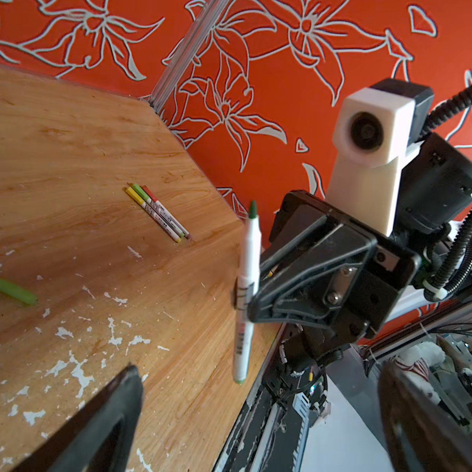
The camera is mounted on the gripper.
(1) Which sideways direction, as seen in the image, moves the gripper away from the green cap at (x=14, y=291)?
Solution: Right
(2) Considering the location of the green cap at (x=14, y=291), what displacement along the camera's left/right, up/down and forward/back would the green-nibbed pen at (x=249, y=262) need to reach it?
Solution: 10.4 inches left, then 2.0 inches down, then 6.6 inches forward
